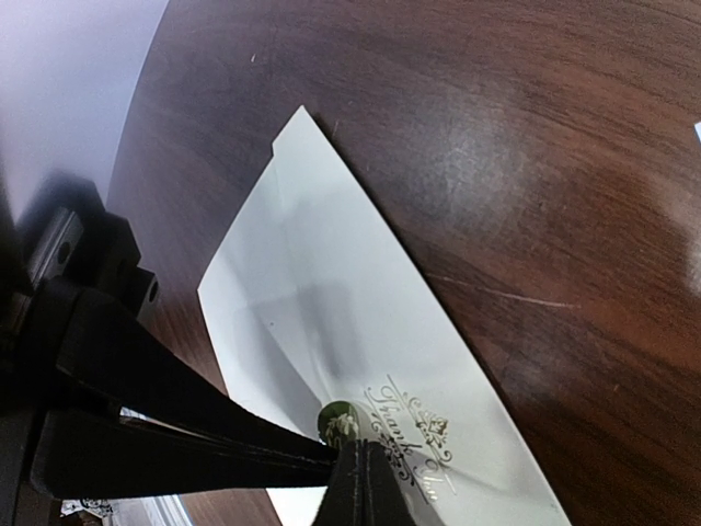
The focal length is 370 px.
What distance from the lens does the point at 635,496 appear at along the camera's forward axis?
0.164 ft

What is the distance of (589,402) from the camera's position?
6.1 centimetres

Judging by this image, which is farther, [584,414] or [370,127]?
[370,127]

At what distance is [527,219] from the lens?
73mm

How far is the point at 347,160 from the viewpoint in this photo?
0.111 metres

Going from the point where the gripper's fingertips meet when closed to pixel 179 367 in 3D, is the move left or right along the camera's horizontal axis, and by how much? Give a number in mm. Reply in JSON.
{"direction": "left", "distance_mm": 41}

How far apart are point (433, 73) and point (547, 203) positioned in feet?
0.156

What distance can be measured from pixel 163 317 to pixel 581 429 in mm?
239

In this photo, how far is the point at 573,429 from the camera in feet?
0.204

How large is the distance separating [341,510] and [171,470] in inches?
1.47

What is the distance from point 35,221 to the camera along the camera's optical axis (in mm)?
66

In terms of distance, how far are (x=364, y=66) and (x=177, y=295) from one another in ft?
0.551

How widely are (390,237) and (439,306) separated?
0.023 m

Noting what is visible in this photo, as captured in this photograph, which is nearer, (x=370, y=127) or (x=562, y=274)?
(x=562, y=274)

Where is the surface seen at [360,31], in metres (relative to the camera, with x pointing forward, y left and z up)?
(0.111, -0.002, 0.079)

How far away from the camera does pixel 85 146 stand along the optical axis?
0.434 meters

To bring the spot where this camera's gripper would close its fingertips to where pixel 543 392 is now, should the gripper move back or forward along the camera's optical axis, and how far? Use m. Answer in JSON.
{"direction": "back", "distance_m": 0.024}

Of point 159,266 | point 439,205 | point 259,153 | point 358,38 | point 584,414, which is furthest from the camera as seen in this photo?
point 159,266

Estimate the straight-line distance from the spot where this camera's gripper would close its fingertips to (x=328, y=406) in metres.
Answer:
0.022

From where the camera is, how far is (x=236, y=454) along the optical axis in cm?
7.6

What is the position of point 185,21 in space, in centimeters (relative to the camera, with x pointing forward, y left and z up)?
(27.2, 15.9, 22.3)

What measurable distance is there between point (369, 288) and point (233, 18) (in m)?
0.197

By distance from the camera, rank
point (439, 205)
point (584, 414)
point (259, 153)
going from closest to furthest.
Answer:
point (584, 414)
point (439, 205)
point (259, 153)

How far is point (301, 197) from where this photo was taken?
0.124m

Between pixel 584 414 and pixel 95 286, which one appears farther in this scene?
pixel 95 286

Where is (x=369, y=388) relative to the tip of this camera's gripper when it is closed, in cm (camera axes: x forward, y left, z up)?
(0.7, -0.2, 1.9)

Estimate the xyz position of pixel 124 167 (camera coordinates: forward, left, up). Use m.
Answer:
(0.373, 0.274, 0.111)
